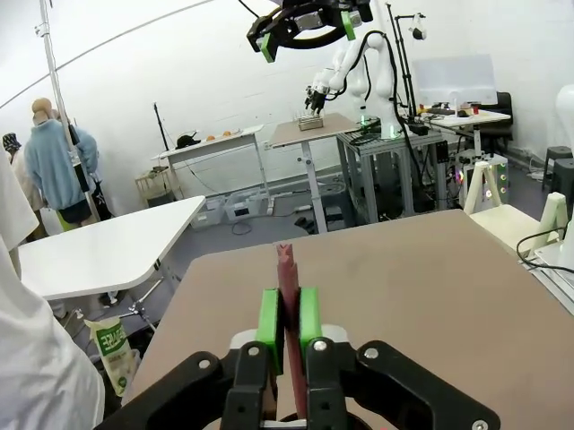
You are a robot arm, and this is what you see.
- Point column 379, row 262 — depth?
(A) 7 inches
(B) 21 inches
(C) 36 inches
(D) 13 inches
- (B) 21 inches
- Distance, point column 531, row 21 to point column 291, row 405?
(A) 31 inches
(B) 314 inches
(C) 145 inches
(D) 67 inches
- (C) 145 inches
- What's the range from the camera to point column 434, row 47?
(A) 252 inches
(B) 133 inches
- (B) 133 inches
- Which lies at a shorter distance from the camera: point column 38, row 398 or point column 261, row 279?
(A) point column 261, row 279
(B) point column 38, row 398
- (B) point column 38, row 398
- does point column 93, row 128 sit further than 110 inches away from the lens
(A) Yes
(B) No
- (A) Yes
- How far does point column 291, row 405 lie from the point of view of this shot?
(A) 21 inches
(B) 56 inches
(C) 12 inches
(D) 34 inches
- (C) 12 inches
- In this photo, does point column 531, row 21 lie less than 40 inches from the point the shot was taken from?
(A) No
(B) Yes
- (A) No
